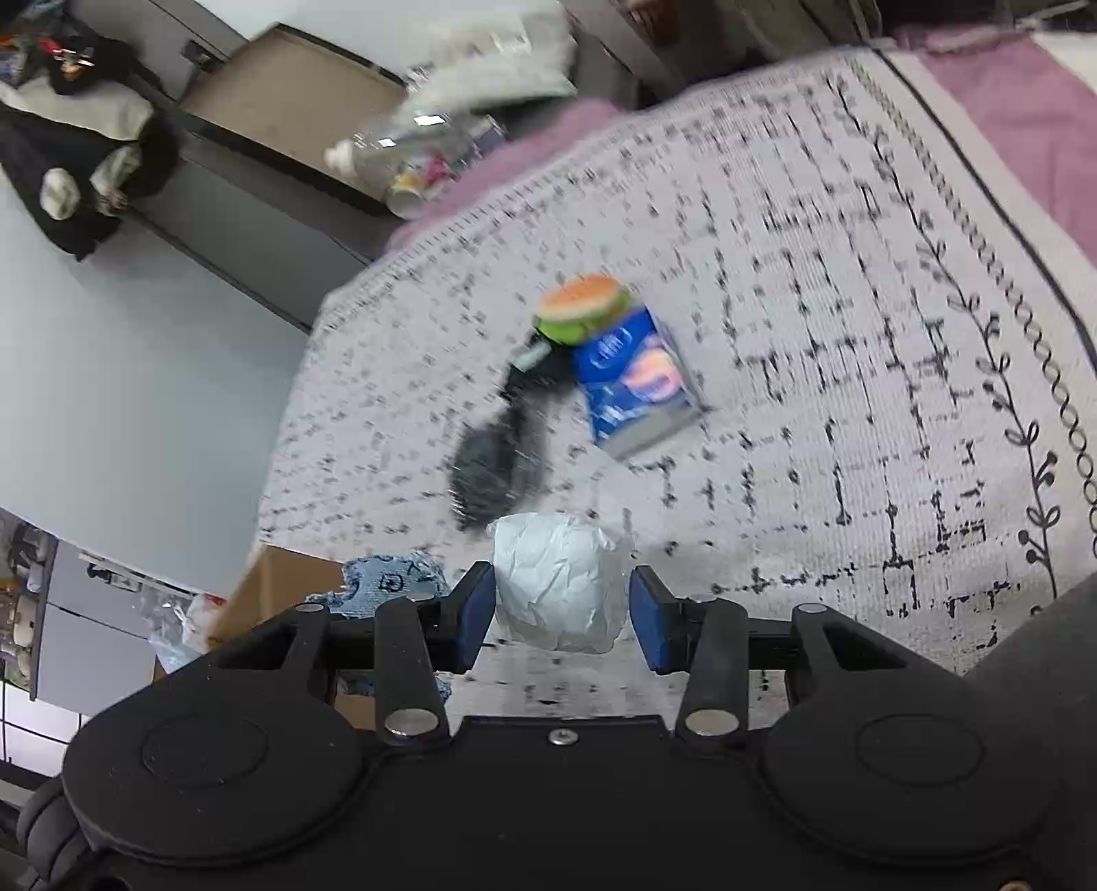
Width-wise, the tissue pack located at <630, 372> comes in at 5 centimetres.
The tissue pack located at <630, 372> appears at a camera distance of 25 centimetres.
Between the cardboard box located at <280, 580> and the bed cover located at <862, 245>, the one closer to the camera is the bed cover.
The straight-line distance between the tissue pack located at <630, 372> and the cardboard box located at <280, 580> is 24 centimetres.
